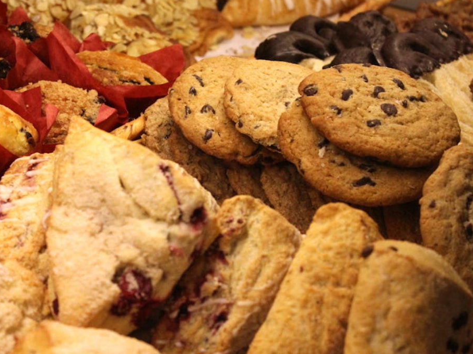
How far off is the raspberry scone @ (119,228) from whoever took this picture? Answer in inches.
About 19 inches.
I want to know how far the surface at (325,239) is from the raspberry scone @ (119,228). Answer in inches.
About 4 inches.
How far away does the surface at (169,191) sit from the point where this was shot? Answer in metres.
About 0.48 metres.
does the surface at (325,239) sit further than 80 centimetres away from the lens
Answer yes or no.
No.
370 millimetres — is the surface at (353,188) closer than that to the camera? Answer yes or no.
No.
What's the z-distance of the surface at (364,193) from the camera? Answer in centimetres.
About 54 centimetres.
